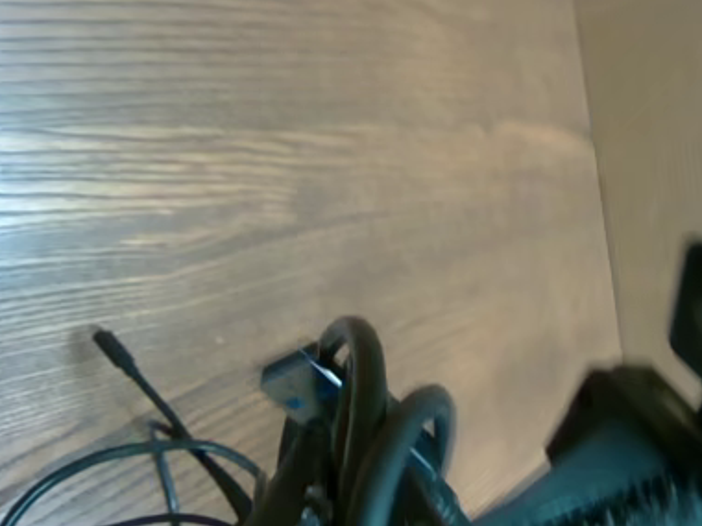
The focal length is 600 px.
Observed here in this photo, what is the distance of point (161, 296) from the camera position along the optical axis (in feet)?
1.22

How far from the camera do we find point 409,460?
0.243 feet

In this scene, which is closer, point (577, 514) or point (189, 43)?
point (577, 514)

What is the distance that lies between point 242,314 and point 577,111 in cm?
57.8

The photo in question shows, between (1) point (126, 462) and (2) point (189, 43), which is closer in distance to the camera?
(1) point (126, 462)

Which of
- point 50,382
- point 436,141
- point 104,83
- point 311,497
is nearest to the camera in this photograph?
point 311,497

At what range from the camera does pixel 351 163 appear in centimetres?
49.1

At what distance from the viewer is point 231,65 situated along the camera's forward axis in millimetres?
415

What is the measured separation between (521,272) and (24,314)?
501 millimetres

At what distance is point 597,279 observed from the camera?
2.604ft

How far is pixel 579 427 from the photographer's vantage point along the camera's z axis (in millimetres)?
191

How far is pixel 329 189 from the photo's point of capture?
473 mm

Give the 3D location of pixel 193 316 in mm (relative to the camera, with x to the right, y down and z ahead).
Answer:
(-101, 34, 387)

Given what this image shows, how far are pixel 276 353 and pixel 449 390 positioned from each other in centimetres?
20.5

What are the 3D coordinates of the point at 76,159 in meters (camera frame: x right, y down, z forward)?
(-0.156, -0.059, 0.341)

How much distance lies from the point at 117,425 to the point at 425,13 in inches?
17.76

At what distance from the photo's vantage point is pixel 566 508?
0.495 feet

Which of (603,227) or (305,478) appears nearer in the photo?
(305,478)

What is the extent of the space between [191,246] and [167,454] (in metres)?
0.13

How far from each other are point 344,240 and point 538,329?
1.024 ft

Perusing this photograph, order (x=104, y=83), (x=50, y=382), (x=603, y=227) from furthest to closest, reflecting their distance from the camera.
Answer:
1. (x=603, y=227)
2. (x=104, y=83)
3. (x=50, y=382)

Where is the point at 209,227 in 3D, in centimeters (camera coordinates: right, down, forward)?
(-9.3, -2.3, 39.8)

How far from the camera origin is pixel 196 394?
0.39 m
